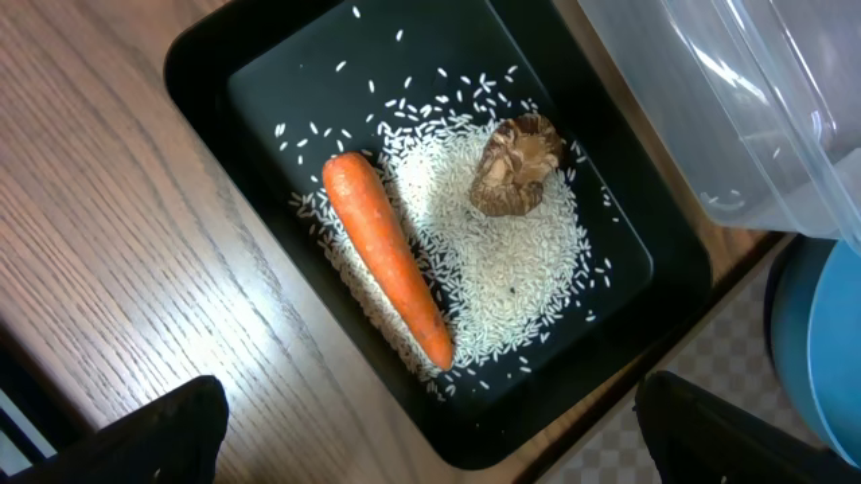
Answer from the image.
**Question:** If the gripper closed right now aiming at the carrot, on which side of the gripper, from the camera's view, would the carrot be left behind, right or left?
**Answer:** left

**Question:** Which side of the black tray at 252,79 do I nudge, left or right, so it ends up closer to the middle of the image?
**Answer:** left

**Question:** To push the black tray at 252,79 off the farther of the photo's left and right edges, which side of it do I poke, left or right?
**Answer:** left

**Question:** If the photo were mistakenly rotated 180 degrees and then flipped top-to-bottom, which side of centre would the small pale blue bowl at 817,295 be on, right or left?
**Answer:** left

